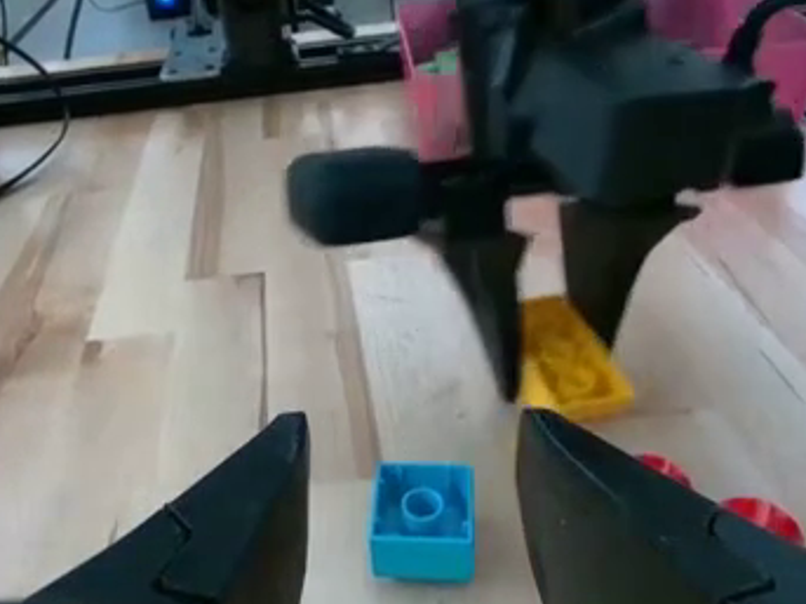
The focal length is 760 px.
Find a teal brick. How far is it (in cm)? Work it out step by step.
Pixel: (419, 522)
Endpoints: (421, 461), (421, 581)
Size in the image = 581 - 461 = 120 px
Physical size ≈ 3.7 cm
Depth = focal length * physical size / size in the image = 760 * 3.7 / 120 = 23.4 cm
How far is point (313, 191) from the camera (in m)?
0.241
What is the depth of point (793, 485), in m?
0.262
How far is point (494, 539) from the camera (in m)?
0.254
